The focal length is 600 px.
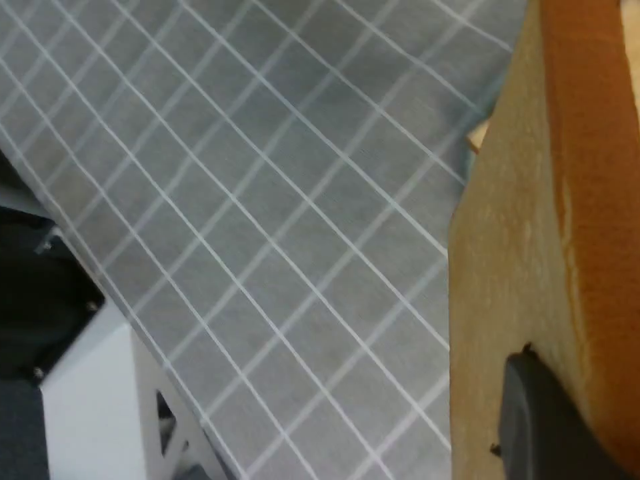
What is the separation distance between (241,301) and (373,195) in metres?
0.120

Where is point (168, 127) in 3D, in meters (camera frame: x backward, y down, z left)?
(-0.490, -0.090, 0.121)

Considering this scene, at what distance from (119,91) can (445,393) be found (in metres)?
0.364

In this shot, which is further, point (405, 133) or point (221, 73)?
point (221, 73)

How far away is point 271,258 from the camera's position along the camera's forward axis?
42.6 cm

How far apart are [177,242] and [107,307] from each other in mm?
83

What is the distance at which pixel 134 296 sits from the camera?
1.538 ft

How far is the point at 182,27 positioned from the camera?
50.5cm

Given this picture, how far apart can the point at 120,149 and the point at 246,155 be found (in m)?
0.122

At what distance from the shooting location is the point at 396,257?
1.285ft

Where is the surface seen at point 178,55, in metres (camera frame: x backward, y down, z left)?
(-0.500, -0.151, 0.115)

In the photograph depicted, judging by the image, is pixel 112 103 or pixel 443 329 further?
pixel 112 103

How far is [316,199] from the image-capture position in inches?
16.69

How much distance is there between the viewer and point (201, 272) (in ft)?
1.470

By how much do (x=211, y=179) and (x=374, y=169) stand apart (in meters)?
0.130

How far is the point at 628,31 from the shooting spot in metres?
0.317

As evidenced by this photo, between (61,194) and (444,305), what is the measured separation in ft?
1.123

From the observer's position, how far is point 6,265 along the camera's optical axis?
1.463 ft

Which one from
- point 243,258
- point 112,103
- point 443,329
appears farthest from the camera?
point 112,103

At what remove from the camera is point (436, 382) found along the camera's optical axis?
363mm

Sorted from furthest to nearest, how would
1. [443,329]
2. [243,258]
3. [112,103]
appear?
[112,103]
[243,258]
[443,329]

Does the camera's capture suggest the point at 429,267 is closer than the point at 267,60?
Yes

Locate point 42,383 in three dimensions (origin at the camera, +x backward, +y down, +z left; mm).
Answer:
(-499, 117, 226)
